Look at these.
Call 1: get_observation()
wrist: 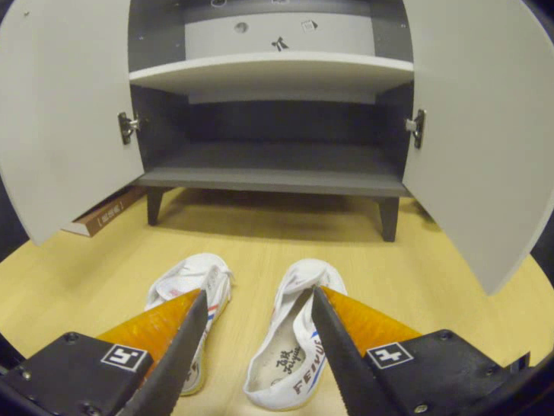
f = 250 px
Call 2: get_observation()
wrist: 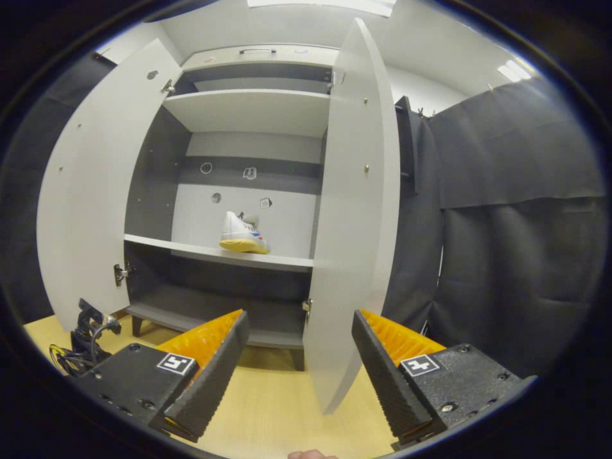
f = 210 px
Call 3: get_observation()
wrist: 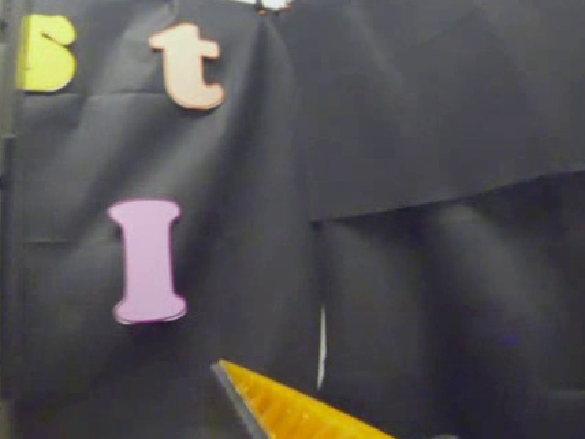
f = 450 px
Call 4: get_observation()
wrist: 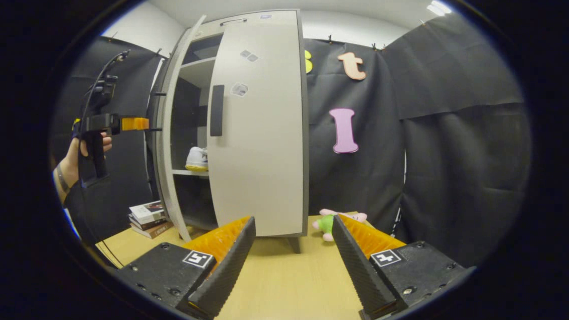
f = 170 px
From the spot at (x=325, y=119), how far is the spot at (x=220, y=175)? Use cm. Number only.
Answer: 74.7
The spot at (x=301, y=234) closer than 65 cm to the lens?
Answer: Yep
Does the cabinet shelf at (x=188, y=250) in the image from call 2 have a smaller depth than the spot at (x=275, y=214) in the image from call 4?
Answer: Yep
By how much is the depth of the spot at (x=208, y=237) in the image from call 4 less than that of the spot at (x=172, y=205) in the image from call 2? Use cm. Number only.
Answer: 50.6
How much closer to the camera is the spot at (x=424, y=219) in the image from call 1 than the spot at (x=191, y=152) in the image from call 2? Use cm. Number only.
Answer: 16.5
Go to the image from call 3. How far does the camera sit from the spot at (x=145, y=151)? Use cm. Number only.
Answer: 95.0
